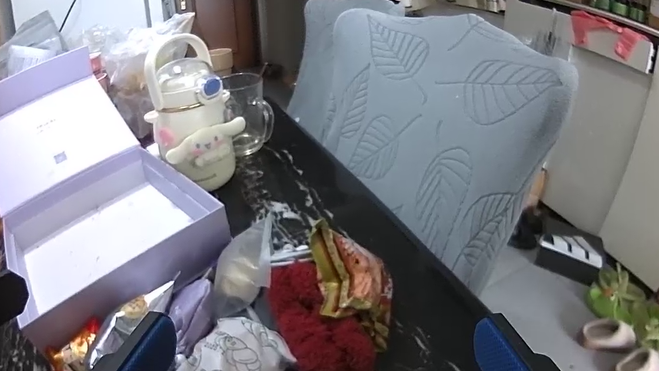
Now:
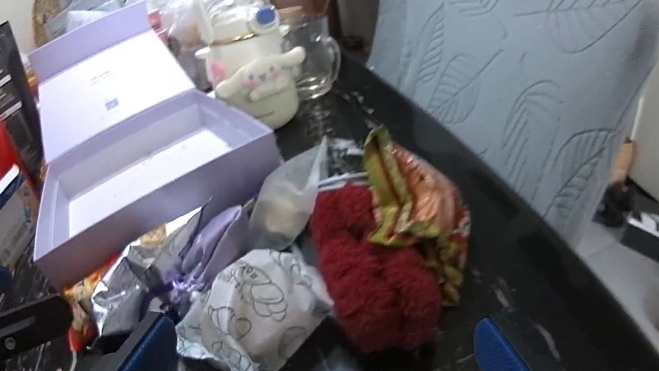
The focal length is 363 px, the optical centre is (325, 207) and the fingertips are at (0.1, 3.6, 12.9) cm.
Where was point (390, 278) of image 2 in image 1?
[338, 341]
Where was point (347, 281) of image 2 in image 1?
[307, 345]
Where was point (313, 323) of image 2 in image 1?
out of view
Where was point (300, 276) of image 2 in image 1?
[268, 340]
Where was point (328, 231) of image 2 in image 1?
[283, 303]
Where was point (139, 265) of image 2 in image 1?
[126, 334]
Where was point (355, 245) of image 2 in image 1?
[307, 315]
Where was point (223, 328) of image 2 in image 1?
out of view
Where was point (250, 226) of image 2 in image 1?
[214, 294]
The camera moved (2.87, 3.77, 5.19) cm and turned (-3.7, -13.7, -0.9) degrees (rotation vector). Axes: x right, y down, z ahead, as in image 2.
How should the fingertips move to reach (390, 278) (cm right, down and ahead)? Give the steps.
Same point in image 1: (338, 341)
Lens distortion: too large to triangulate
Depth by eye ≈ 15.9 cm
Right of the camera = (x - centre x) × depth / focal length = (390 - 325) × 15.9 / 363 = 2.8 cm
Down from the camera = (y - centre y) × depth / focal length = (278 - 207) × 15.9 / 363 = 3.1 cm
From the fingertips = (right, down, depth) - fingertips = (2.8, 3.1, 15.9) - (0.1, 3.6, 12.9) = (2.7, -0.5, 3.0) cm
Would closing now pinch that exact spot? no
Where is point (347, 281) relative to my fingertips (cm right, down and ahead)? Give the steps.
Same point in image 1: (307, 345)
Lens distortion: small
With the camera's turn undone = (307, 345) rotated by (3.7, 13.7, 0.9) degrees = (392, 321)
Parallax in x = 392 - 347 = 45 px
Pixels from centre = 392 - 325 = 67 px
Depth = (focal length × move right - pixels from centre × move ahead) / parallax = (363 × 2.87 - 67 × 5.19) / 45 = (1041.81 - 347.73) / 45 = 694.08 / 45 = 15.4 cm
Right of the camera = (x - centre x) × depth / focal length = (347 - 325) × 15.4 / 363 = 0.9 cm
Down from the camera = (y - centre y) × depth / focal length = (281 - 207) × 15.4 / 363 = 3.1 cm
From the fingertips = (right, down, depth) - fingertips = (0.9, 3.1, 15.4) - (0.1, 3.6, 12.9) = (0.8, -0.5, 2.5) cm
Would closing now pinch that exact spot? no
